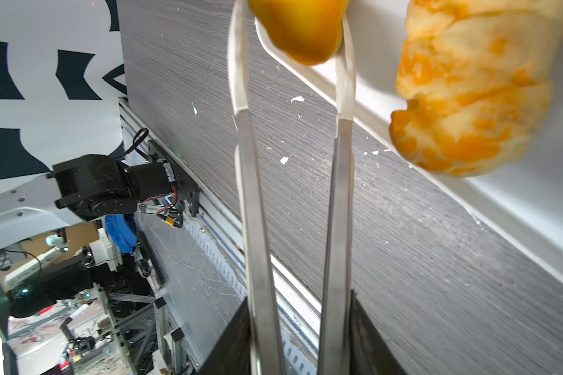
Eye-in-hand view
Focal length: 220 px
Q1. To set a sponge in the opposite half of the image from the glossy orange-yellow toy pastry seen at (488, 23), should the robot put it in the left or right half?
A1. left

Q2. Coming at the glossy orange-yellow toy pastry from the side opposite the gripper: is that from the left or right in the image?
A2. right

